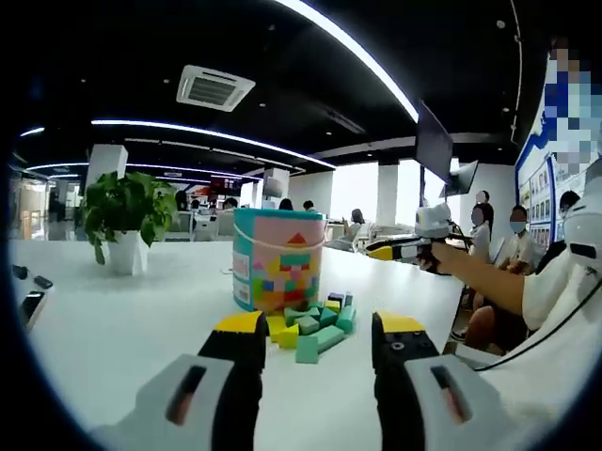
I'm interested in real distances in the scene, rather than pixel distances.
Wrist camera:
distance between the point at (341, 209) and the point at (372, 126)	2.67 m
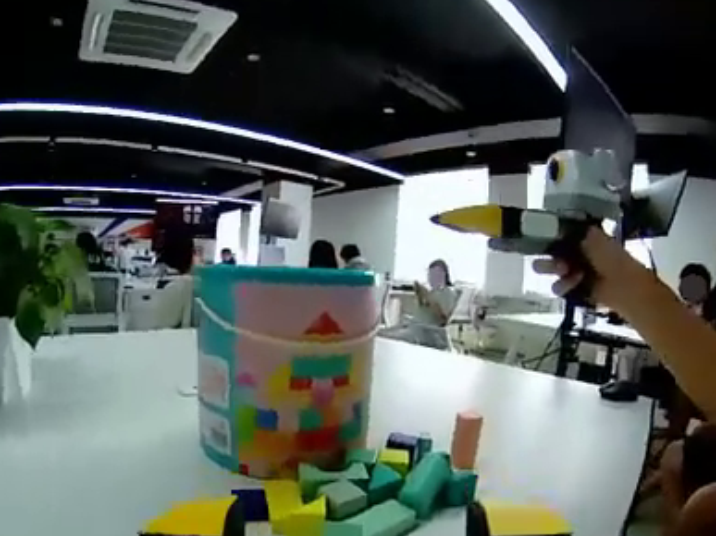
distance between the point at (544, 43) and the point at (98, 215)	6.60 m
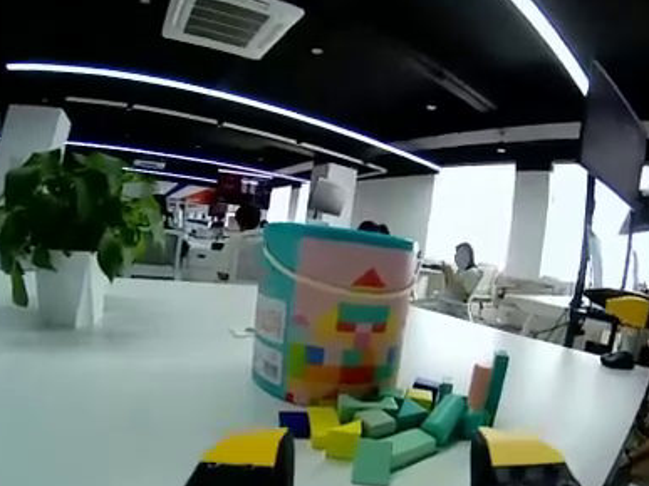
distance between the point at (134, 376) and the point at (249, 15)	2.58 m
